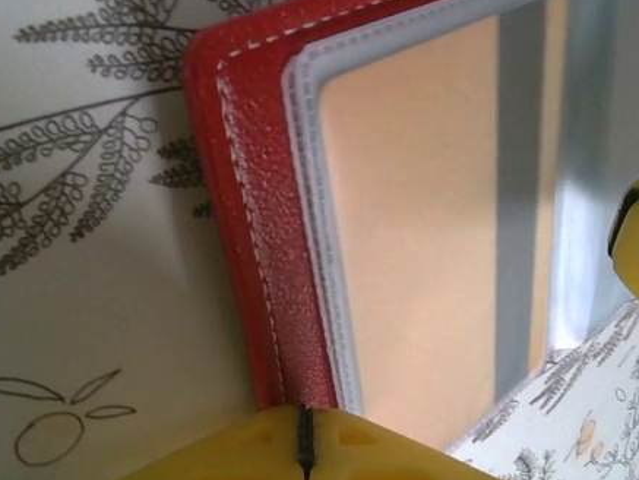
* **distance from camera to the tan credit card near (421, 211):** 9.3 cm
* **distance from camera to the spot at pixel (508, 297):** 12.2 cm
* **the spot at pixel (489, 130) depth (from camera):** 9.8 cm
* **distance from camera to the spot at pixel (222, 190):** 7.1 cm
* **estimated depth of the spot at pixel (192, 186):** 7.5 cm
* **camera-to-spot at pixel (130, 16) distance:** 6.3 cm
